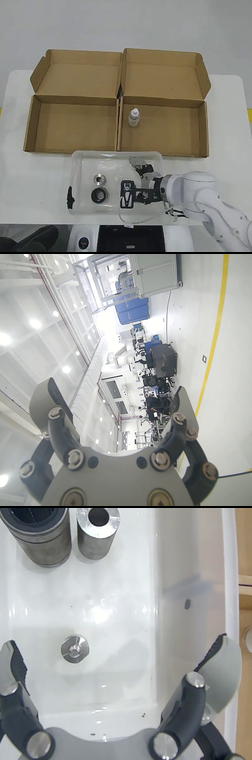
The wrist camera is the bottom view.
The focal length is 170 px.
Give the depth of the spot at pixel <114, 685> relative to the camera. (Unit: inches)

8.1 inches

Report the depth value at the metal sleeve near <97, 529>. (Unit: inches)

5.6 inches

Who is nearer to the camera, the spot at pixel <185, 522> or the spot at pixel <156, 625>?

the spot at pixel <185, 522>

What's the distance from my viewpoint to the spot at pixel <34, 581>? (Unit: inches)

6.9 inches

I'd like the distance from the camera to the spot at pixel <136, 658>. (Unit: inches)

8.3 inches

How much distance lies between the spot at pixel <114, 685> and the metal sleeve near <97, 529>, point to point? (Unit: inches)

6.6 inches

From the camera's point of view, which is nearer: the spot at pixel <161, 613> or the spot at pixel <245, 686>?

the spot at pixel <161, 613>

